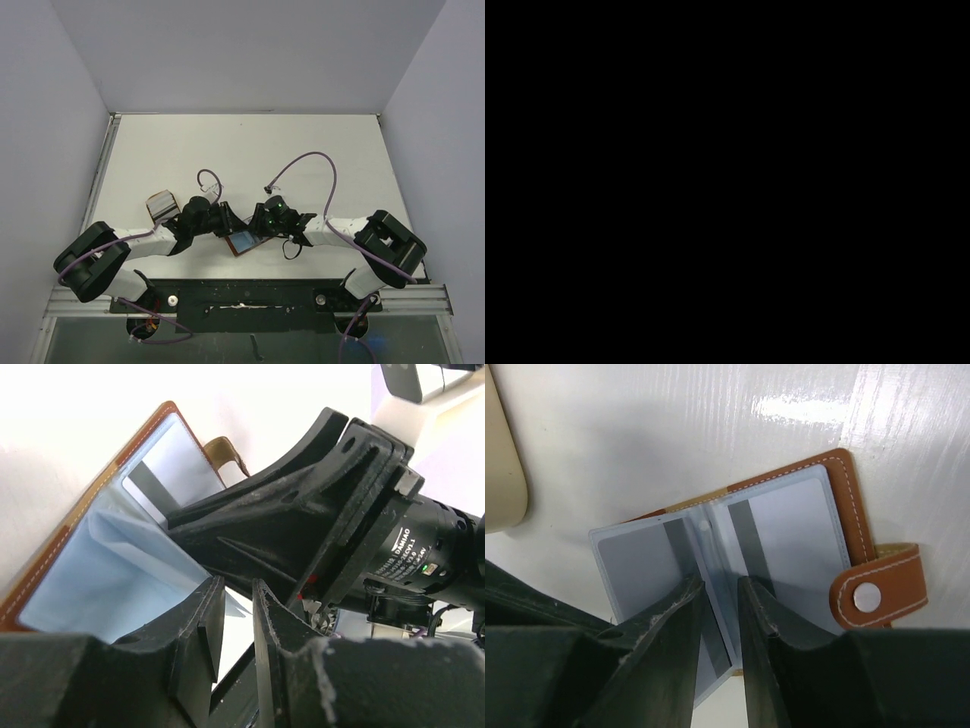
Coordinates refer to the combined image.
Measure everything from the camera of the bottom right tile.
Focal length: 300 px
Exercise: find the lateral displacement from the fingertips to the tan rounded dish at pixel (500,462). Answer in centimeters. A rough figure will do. 18 to the left
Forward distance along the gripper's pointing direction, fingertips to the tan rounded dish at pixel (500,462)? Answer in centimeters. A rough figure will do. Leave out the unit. 12
